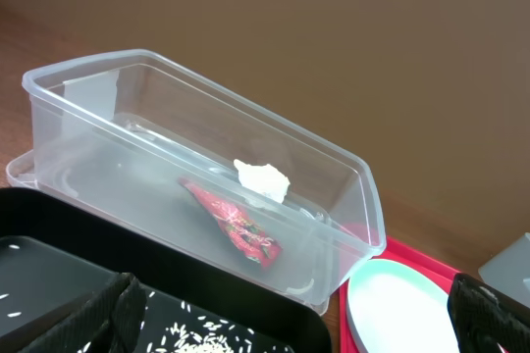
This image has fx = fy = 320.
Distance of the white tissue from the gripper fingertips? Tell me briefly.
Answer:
286 millimeters from the fingertips.
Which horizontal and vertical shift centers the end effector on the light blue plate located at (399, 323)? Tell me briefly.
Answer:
Shift 113 millimeters right and 225 millimeters down.
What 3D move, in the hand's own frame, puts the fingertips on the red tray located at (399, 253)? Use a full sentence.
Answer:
The gripper should go 150 millimeters right, 233 millimeters down and 299 millimeters forward.
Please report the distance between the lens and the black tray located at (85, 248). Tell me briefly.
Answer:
It's roughly 244 millimeters from the lens.
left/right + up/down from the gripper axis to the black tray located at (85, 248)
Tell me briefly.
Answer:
It's 163 millimeters left and 85 millimeters down.
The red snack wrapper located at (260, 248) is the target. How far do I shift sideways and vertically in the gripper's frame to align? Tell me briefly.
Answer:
Move the gripper 32 millimeters left and 107 millimeters down.
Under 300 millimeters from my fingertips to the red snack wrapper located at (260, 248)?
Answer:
yep
